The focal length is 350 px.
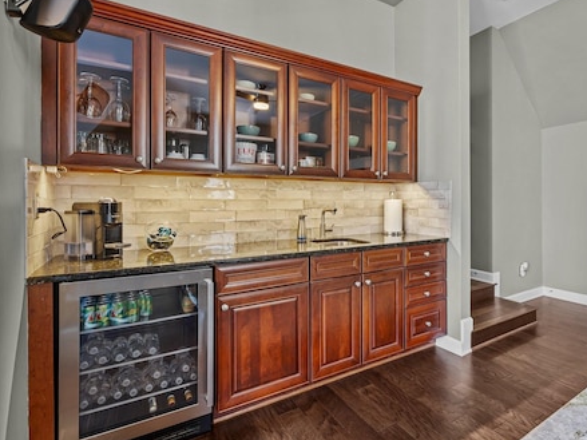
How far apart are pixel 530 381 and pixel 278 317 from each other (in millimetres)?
1859

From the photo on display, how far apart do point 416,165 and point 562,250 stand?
2762 millimetres

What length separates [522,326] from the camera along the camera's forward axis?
3.34 meters

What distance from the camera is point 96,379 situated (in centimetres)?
196

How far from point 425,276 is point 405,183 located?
0.94m

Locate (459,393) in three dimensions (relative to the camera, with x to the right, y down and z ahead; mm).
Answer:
(1128, 1168, 2297)

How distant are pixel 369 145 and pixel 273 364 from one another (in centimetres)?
181

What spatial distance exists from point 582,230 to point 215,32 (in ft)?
15.1

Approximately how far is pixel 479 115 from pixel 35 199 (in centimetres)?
417

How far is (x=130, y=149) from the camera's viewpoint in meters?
2.15

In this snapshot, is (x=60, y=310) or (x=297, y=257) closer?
(x=60, y=310)

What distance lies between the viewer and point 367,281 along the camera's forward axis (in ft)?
8.51

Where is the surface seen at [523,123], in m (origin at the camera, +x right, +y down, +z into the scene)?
(2.95, -1.23, 4.09)

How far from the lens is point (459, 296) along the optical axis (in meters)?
2.90

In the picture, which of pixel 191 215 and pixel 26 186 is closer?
pixel 26 186

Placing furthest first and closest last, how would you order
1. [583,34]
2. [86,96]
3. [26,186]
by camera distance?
[583,34]
[86,96]
[26,186]

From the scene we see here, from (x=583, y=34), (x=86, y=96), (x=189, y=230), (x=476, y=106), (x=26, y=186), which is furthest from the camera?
(x=476, y=106)

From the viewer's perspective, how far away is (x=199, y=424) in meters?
2.12

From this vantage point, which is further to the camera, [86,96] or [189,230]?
[189,230]

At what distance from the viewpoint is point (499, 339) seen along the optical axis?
3116mm

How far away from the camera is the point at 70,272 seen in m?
1.82

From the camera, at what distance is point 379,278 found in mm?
2650

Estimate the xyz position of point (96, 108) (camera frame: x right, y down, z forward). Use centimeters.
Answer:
(-105, -61, 210)
